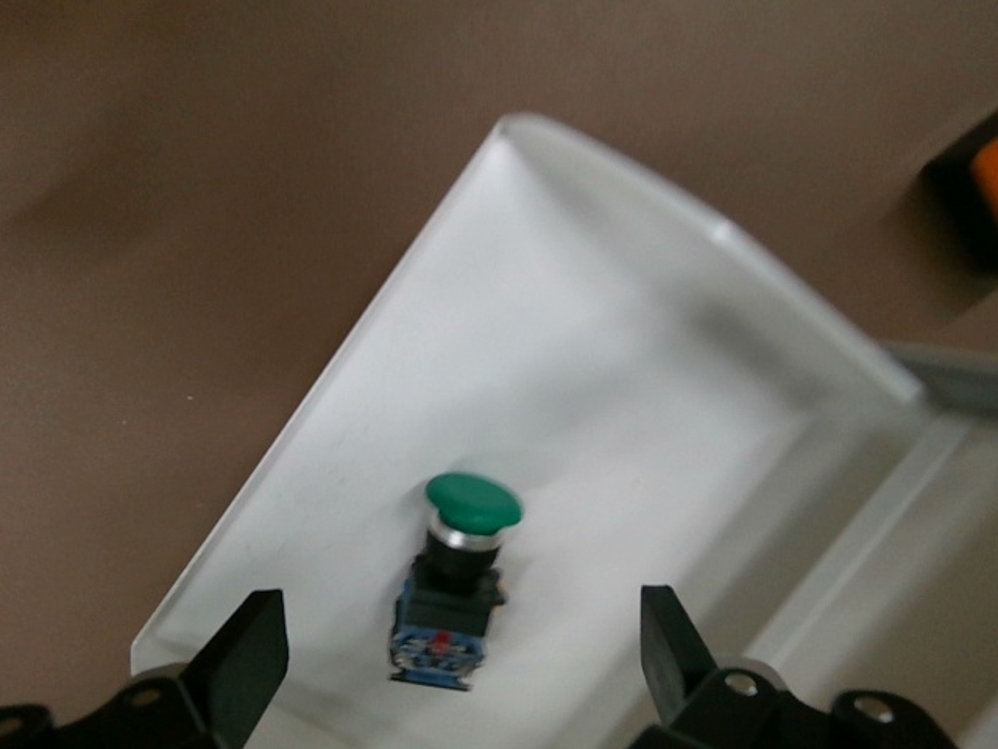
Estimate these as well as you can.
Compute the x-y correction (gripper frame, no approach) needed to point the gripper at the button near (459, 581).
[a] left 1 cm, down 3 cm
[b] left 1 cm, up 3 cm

a

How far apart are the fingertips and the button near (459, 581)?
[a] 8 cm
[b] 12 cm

a

